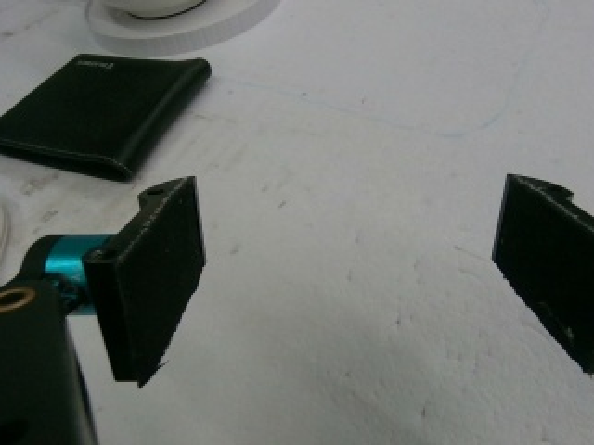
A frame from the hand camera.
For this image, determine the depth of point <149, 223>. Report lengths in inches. Around 3.3 in.
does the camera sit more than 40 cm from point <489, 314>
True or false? False
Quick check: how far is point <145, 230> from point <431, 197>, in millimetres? That's roughly 139 mm.
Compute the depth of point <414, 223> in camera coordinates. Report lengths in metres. The depth is 0.177 m.
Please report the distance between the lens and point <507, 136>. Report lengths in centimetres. The depth is 20.0 cm.
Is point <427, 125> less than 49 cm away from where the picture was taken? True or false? True
